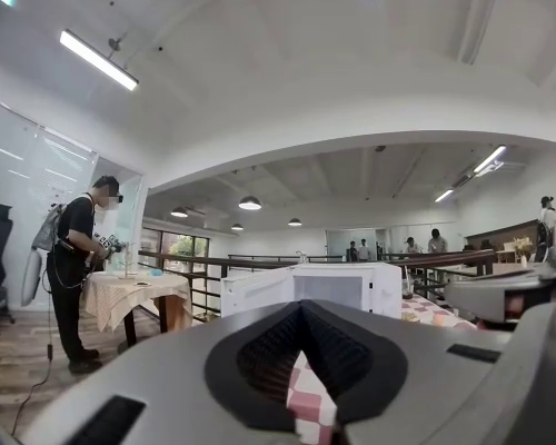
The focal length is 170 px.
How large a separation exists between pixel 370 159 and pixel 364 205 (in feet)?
5.382

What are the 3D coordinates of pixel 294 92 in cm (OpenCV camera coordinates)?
(16.4, -153.3, 168.5)

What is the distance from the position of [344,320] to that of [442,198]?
548.3 centimetres

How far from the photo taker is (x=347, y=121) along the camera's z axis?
137.8 centimetres

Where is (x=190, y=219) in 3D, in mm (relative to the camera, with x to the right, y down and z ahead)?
(-2545, -75, 4668)

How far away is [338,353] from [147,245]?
542.8 centimetres

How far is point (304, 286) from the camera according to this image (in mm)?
876

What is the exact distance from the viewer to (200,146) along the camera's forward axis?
7.200 feet

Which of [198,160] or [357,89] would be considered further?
[198,160]

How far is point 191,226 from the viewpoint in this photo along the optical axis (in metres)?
4.622

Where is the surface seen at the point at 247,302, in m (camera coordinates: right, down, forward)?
(-0.083, 0.211, 0.424)

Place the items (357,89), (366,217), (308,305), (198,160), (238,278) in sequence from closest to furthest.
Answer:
1. (308,305)
2. (238,278)
3. (357,89)
4. (198,160)
5. (366,217)

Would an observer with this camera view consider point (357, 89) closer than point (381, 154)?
Yes

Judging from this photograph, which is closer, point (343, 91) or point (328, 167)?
point (343, 91)

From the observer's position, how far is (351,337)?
61 millimetres

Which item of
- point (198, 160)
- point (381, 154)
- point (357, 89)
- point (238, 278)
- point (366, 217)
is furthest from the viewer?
point (366, 217)

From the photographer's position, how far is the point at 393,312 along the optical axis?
479mm

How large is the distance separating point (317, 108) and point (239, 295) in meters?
1.858

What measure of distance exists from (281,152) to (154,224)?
168.86 inches

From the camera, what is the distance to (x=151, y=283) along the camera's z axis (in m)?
1.382

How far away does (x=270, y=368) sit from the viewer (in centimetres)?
7.2

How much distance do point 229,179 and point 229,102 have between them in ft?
6.180

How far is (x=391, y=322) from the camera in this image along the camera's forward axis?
0.063m
